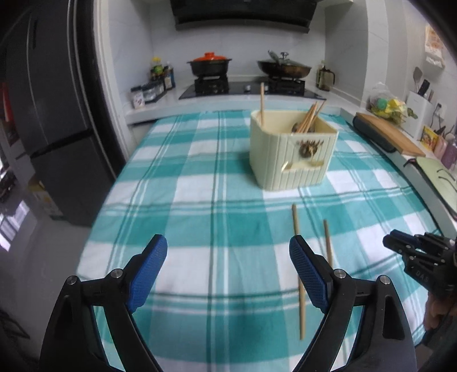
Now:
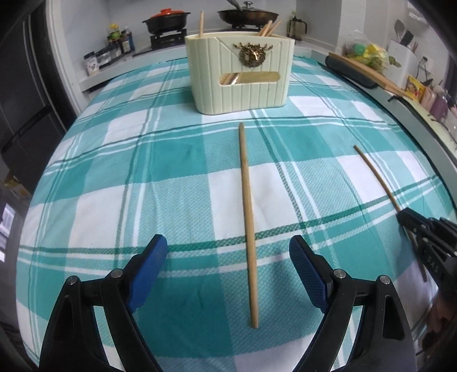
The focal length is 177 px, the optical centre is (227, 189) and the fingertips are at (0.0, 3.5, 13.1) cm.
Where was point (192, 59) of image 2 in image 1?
[263, 148]
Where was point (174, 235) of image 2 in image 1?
[255, 287]
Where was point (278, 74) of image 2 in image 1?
[322, 161]
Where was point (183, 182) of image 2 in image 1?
[257, 251]
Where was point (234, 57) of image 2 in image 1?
[295, 151]
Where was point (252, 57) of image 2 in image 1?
[308, 150]
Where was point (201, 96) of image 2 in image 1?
[264, 177]
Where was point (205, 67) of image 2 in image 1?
[273, 158]
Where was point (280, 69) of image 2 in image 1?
[325, 157]
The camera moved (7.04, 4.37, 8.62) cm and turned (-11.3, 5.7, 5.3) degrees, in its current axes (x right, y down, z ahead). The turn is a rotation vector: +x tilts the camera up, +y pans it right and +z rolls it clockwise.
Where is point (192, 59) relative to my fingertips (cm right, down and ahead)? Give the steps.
Match in image 1: (263, 148)
Lens distortion: too large to triangulate
Estimated depth ≈ 19.0 cm
Right of the camera ≈ -4.8 cm
Down from the camera ≈ -17.6 cm
Offset = (right, down, depth) - fingertips = (-4.8, -17.6, 19.0) - (0.0, 3.5, 13.1) = (-4.8, -21.1, 5.9) cm
Between the fingers? no
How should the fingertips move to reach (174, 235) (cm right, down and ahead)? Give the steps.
Match in image 1: (255, 287)
Lens distortion: too large to triangulate
Estimated depth ≈ 14.5 cm
Right of the camera ≈ -4.6 cm
Down from the camera ≈ 3.9 cm
Offset = (right, down, depth) - fingertips = (-4.6, 3.9, 14.5) - (0.0, 3.5, 13.1) = (-4.6, 0.4, 1.4) cm
Between the fingers? maybe
